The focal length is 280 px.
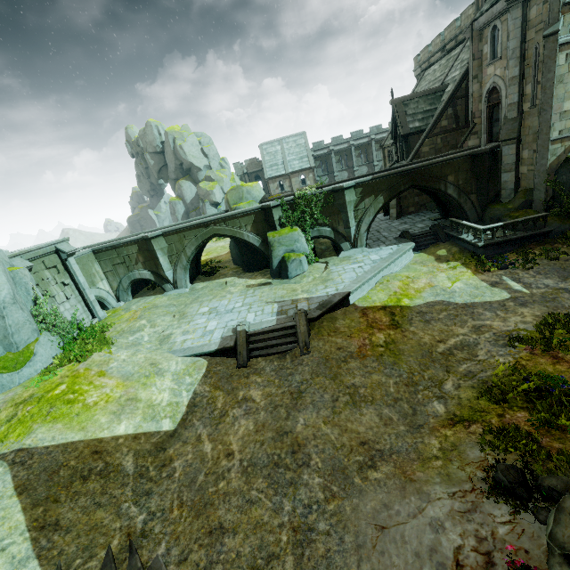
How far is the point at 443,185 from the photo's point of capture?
64.0 feet

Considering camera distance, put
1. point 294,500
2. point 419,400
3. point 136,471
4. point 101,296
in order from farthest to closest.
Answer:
point 101,296 > point 419,400 > point 136,471 > point 294,500

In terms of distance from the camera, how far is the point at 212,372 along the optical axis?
12.7m

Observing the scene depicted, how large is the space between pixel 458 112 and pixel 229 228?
2228cm

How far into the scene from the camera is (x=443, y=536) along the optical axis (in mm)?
5785

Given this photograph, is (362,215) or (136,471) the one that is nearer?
(136,471)

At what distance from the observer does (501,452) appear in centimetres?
690

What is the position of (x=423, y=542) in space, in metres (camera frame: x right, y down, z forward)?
(2.84, 5.29, 5.85)

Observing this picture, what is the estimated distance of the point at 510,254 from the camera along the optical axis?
16891 mm

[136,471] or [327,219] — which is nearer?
[136,471]

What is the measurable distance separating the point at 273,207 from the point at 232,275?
22.4ft

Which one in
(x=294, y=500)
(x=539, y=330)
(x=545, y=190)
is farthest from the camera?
(x=545, y=190)

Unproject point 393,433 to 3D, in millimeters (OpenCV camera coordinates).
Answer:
(3393, 4650, 8938)

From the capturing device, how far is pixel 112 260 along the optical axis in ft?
73.2

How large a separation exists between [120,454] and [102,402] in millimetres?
2536

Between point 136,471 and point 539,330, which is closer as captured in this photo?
point 136,471

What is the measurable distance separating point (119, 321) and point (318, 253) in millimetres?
15596

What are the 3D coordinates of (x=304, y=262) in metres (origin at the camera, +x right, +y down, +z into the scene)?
(1.31, -1.56, 19.55)

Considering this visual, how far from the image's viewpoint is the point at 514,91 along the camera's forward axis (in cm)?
1734

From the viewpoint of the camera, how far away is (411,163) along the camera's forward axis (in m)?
22.2

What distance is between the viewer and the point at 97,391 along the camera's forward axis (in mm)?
11391

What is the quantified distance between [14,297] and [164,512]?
11727 millimetres

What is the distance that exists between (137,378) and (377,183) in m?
18.4
